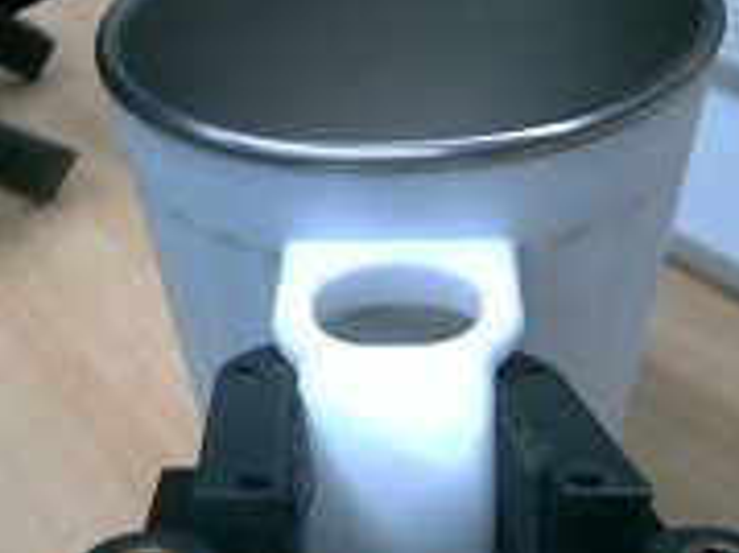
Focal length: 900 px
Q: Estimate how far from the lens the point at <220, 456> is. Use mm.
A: The point at <220, 456> has a depth from the camera of 74 mm.
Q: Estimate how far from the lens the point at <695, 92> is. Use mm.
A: The point at <695, 92> has a depth from the camera of 113 mm.
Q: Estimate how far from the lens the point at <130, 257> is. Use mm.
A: The point at <130, 257> has a depth from the camera of 319 mm.
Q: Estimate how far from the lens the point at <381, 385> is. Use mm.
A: The point at <381, 385> has a depth from the camera of 83 mm.
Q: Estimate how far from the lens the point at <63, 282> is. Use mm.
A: The point at <63, 282> has a depth from the camera of 312 mm.
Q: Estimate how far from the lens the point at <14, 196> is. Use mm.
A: The point at <14, 196> has a depth from the camera of 351 mm.
